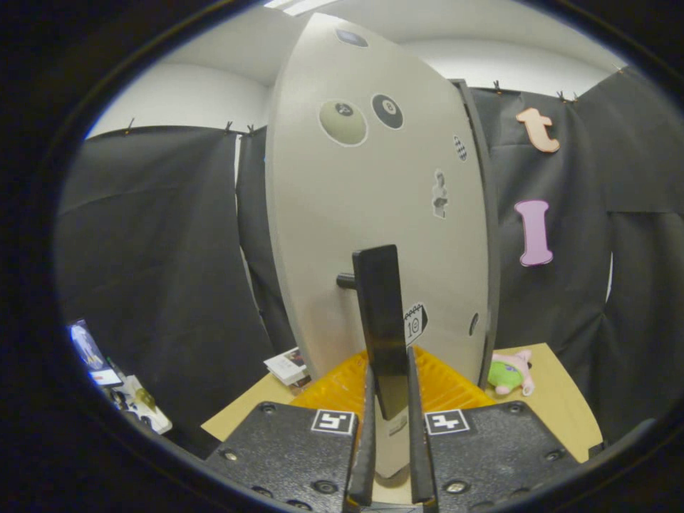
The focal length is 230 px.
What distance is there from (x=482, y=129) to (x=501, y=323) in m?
0.928

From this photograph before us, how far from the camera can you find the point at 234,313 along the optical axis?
3.673ft

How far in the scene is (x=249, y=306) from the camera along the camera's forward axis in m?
1.178

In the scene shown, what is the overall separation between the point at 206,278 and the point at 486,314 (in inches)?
46.42

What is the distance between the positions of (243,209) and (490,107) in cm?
139.5

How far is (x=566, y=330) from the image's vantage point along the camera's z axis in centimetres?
66.9

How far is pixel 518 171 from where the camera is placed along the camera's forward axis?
708mm

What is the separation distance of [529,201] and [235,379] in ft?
5.778

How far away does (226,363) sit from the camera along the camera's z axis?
1.030 m

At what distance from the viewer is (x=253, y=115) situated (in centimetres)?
130.2

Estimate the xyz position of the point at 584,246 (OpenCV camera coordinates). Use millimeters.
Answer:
(1033, -68, 597)

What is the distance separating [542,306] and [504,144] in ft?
2.810

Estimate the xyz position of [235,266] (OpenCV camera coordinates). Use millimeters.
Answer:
(-574, 56, 1158)

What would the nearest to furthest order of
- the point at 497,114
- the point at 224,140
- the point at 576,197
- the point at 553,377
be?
the point at 553,377 → the point at 576,197 → the point at 497,114 → the point at 224,140

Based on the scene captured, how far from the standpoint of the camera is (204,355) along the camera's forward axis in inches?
37.83

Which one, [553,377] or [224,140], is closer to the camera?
[553,377]

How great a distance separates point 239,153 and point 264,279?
88.4cm

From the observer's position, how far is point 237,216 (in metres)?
1.221

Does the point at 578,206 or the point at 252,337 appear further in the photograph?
the point at 252,337

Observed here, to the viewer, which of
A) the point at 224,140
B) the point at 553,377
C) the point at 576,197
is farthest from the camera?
the point at 224,140

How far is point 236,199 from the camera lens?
121.9cm

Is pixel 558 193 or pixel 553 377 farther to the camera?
pixel 558 193

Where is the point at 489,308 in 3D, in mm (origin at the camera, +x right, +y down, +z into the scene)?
(269, 112, 361)
